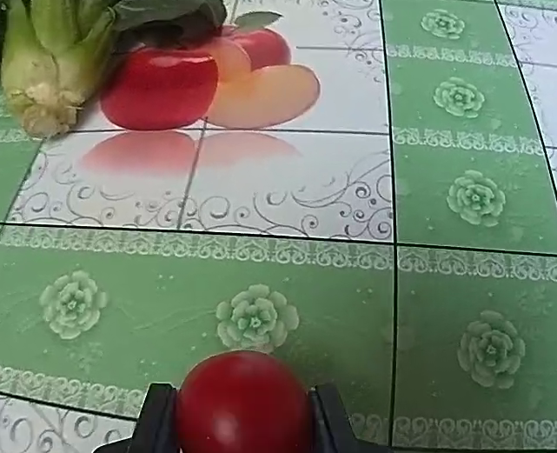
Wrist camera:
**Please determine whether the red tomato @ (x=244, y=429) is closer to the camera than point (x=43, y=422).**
yes

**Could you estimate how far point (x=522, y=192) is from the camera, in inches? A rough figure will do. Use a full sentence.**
The depth of point (x=522, y=192) is 7 in.

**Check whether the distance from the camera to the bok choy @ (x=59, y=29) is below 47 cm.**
yes

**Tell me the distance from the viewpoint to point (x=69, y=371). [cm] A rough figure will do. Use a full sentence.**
The depth of point (x=69, y=371) is 14 cm.

